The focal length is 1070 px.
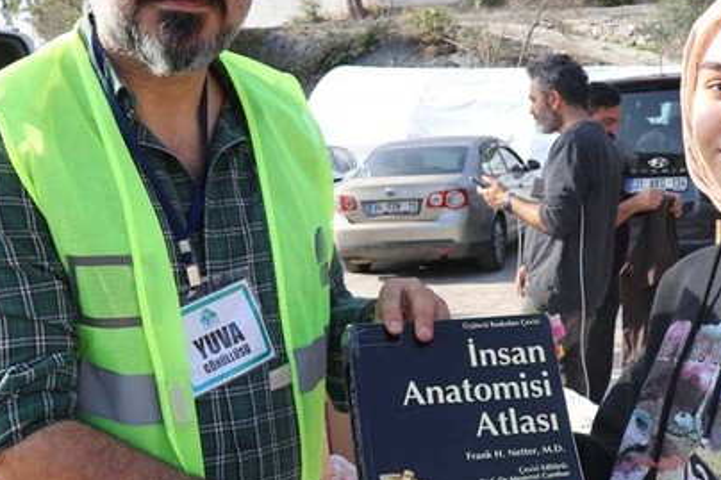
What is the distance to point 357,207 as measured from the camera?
12.3 m

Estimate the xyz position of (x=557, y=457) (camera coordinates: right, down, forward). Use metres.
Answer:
(0.31, 0.34, 1.67)

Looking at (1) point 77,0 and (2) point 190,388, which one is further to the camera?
(1) point 77,0

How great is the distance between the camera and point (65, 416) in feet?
5.11

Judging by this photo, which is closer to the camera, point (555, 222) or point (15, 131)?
point (15, 131)

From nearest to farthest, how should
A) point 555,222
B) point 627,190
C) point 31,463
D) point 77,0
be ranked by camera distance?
1. point 31,463
2. point 555,222
3. point 627,190
4. point 77,0

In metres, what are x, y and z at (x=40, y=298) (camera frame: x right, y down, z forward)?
(-0.47, 0.09, 1.58)

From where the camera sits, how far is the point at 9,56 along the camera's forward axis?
8.03 metres

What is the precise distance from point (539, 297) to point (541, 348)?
399 cm

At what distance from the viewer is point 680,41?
25.8 metres

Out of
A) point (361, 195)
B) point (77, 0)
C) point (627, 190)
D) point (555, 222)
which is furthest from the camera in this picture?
point (77, 0)

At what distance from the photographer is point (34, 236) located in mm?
1600

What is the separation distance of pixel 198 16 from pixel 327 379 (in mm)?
731

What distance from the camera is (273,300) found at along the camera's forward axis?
185 centimetres

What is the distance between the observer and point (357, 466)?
5.38 ft

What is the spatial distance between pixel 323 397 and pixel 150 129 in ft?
1.89

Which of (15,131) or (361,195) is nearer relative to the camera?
(15,131)

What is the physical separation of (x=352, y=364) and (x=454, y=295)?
9.74 metres

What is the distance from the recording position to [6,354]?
1.53 m

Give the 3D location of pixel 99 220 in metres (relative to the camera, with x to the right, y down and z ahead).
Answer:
(-0.40, -0.03, 1.64)

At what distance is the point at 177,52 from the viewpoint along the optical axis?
1.78m

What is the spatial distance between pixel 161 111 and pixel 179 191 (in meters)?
0.15

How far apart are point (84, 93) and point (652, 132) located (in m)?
7.65
